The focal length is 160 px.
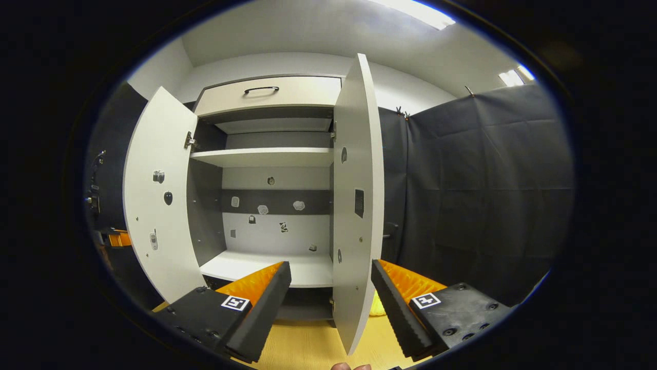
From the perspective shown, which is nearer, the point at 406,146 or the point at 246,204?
the point at 246,204

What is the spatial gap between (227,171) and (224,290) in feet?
1.98

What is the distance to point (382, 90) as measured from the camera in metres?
0.80

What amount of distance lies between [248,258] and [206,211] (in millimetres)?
270

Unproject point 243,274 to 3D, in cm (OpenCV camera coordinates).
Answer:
(-28.6, 29.4, 39.2)

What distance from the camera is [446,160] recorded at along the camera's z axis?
61.4 cm

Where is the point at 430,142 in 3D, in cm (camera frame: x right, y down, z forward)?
(58.9, -35.9, 68.7)

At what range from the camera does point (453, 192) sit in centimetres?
58.7

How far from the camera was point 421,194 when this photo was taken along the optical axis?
774 millimetres

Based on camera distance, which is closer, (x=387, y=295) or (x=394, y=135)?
(x=387, y=295)

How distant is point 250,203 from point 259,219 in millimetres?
79

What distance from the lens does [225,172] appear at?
52.2cm

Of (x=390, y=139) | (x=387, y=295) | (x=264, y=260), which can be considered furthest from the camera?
(x=390, y=139)

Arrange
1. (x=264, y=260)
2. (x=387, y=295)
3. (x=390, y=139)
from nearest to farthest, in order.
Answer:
(x=387, y=295), (x=264, y=260), (x=390, y=139)

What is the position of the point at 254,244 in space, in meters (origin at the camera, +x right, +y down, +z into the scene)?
(-0.314, 0.228, 0.575)

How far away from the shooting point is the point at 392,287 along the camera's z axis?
82 millimetres

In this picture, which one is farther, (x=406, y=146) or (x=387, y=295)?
(x=406, y=146)

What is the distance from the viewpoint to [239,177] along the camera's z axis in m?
0.54

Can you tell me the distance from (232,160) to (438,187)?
3.076 ft

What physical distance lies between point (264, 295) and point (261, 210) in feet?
1.79

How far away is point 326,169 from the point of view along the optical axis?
60.9 cm

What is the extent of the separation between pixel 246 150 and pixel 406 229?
3.061 feet

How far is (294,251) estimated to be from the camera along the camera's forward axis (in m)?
0.62
